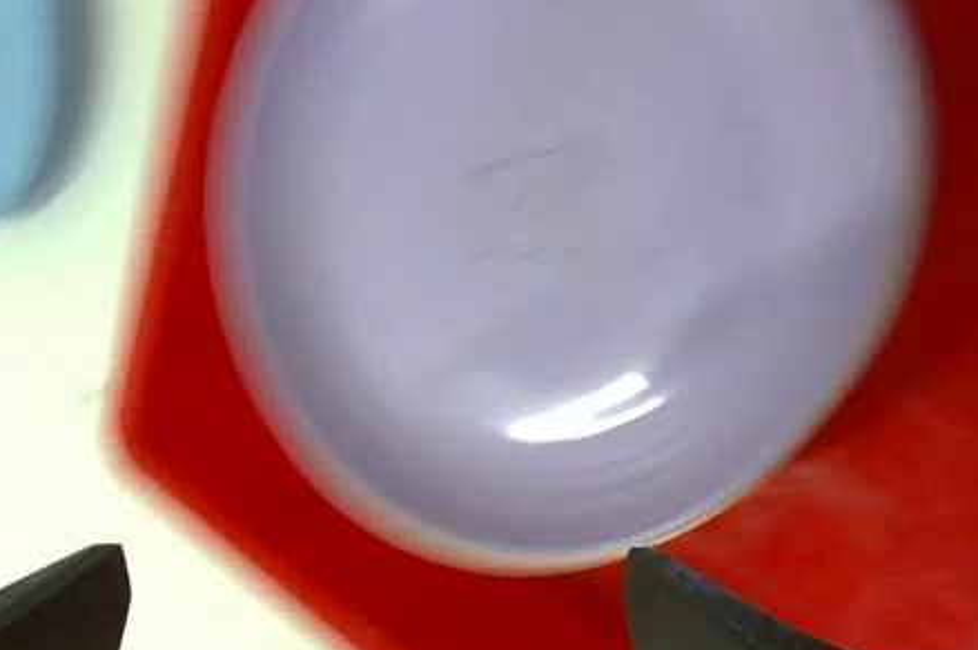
| hand lateral shift for the red plastic bin at 927,537 | 15.7 cm right. |
| jaw tips to the red plastic bin at 927,537 forward along the gripper's pointing direction | 6.3 cm. |
